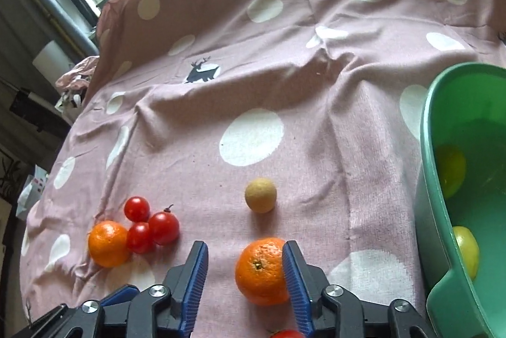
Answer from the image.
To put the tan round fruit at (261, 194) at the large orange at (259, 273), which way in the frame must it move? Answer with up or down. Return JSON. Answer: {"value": "down"}
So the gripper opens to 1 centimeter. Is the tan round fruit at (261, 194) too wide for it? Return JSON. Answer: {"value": true}
